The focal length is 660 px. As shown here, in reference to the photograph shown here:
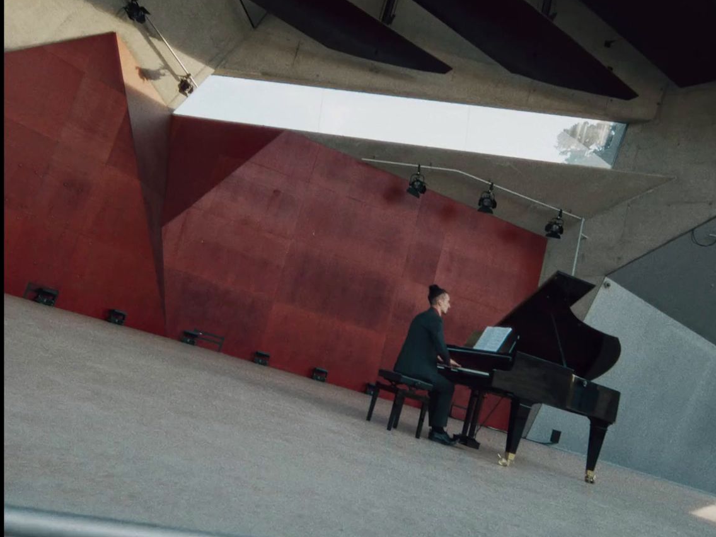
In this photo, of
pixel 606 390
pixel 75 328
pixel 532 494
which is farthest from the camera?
pixel 75 328

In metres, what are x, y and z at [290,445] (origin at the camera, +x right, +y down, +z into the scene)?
(-0.30, 0.78, 2.96)

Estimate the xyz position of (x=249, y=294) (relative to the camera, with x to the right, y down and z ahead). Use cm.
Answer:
(-168, 40, 1056)

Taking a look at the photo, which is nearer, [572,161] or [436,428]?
[436,428]

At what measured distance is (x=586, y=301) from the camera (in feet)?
33.2

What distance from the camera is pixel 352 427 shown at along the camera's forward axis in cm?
455

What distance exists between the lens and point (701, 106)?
9.08 meters

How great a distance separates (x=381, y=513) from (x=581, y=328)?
11.4 feet

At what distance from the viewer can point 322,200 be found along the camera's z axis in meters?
10.9

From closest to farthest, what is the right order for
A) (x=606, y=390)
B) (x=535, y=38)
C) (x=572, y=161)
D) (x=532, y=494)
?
(x=532, y=494) → (x=606, y=390) → (x=535, y=38) → (x=572, y=161)

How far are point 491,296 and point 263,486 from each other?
9.85 meters

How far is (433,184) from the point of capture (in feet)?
37.0

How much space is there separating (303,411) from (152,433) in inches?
94.5

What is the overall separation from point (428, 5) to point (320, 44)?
111 inches

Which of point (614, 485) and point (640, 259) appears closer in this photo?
point (614, 485)

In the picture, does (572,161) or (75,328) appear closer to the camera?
(75,328)

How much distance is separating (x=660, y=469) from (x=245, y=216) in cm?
738

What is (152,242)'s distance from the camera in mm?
10262

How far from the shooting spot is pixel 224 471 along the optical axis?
208 centimetres

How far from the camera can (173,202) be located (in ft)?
34.4

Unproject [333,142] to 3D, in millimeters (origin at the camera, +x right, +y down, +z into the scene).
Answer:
(-399, -2055, 10889)

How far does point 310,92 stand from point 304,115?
37 centimetres

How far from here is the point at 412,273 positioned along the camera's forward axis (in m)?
11.3
